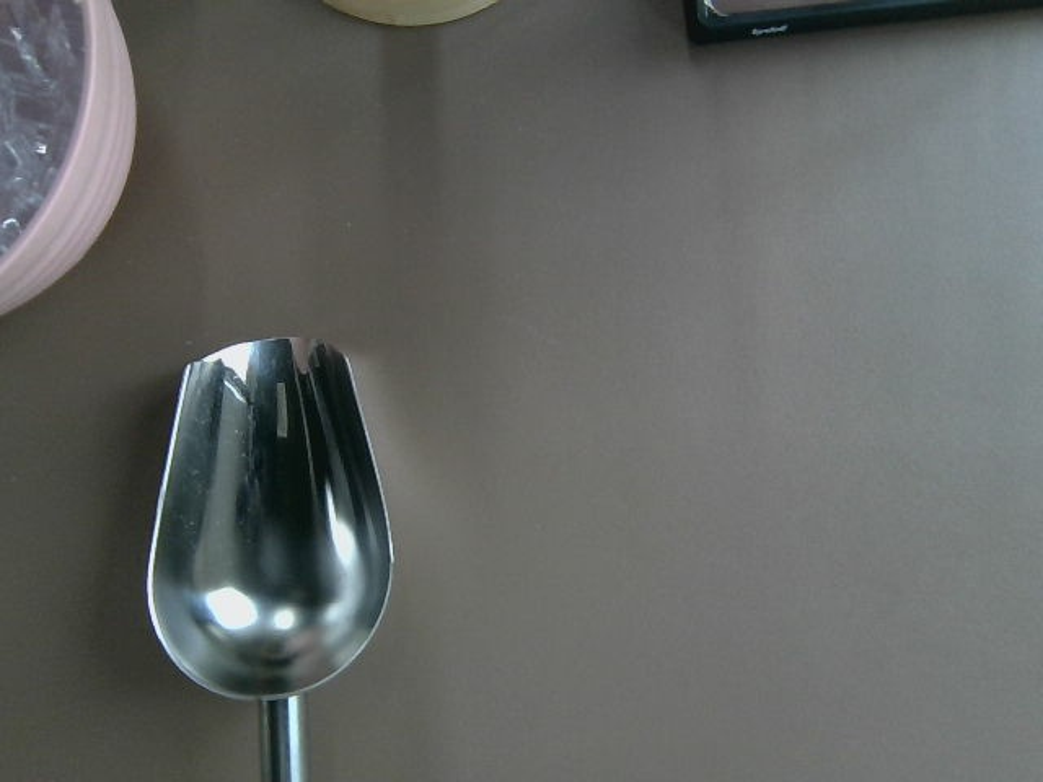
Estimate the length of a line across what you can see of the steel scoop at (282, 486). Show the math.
True size ≈ 14.6 cm
Edge pixels: (250, 697), (305, 341)
Size in the image = √((305 - 250)² + (697 - 341)²) = 360 px
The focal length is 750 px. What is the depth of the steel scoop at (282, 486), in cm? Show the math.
Distance = focal length · true size / size in the image = 750 · 14.6 / 360 = 30.4 cm
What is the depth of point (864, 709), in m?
0.340
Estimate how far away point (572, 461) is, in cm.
34.0
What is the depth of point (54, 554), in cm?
33.7
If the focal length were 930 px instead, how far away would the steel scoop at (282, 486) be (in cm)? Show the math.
Distance = focal length · true size / size in the image = 930 · 14.6 / 360 = 37.7 cm
